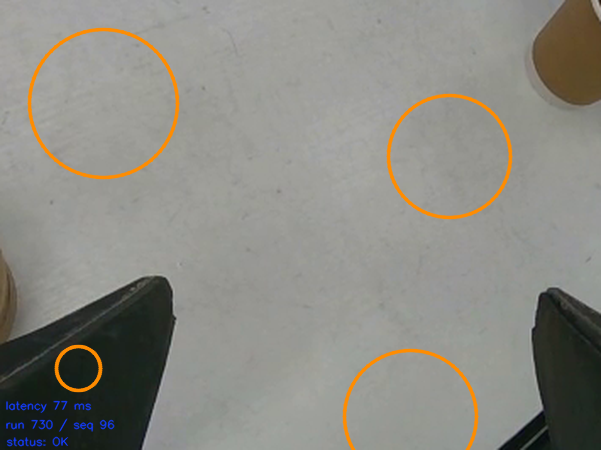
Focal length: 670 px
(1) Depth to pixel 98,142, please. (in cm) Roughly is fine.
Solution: approx. 37 cm
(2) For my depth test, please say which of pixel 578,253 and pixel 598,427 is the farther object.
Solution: pixel 578,253
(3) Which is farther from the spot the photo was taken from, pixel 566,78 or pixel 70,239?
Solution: pixel 566,78
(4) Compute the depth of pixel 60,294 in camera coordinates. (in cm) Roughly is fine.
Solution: approx. 34 cm
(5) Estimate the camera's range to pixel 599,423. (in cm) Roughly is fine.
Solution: approx. 10 cm
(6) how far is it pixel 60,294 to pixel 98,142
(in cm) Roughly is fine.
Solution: approx. 8 cm
